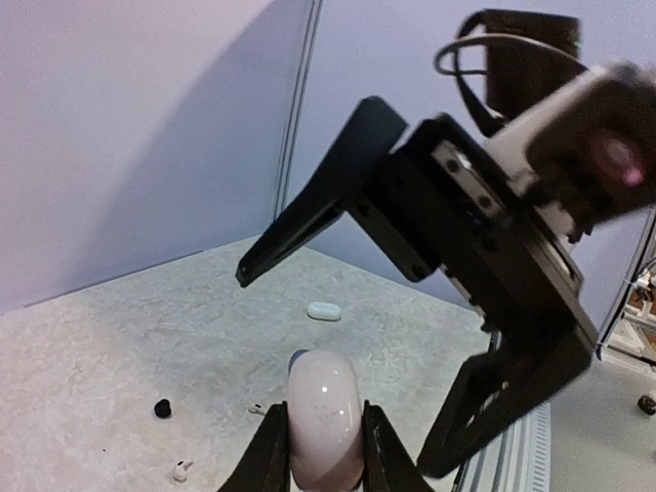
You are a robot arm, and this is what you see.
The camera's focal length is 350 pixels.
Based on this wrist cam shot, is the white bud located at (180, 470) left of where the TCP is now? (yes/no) yes
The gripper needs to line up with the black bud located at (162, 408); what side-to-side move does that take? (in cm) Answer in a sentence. To line the gripper up with the black bud located at (162, 408), it needs to move 20.4 cm left.
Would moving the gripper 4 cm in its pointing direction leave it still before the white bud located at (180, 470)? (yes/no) yes
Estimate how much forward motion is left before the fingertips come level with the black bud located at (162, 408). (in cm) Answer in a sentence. For the fingertips to be even with the black bud located at (162, 408), the arm must advance 18.5 cm.
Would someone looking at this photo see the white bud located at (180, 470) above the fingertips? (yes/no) No.
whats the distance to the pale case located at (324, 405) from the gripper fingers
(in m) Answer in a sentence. The distance from the fingertips to the pale case located at (324, 405) is 0.015 m.
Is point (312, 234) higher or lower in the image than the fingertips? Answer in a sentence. Point (312, 234) is higher in the image.
